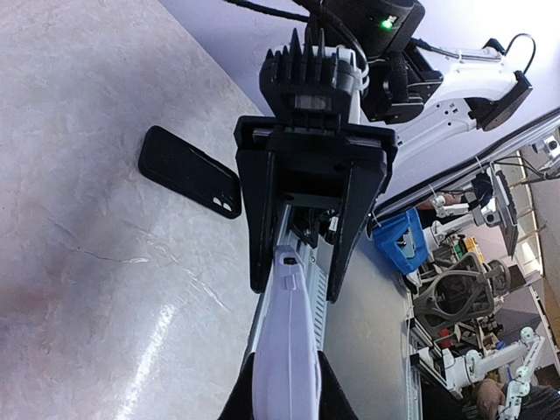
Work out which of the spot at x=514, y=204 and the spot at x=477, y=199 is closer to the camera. spot at x=514, y=204
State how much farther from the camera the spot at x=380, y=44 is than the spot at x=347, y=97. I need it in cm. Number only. 9.0
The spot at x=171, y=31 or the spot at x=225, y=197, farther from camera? spot at x=171, y=31
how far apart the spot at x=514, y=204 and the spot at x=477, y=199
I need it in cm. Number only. 16.0
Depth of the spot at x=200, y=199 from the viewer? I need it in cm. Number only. 36.3
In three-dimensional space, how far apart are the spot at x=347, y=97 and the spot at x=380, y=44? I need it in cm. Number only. 13.1
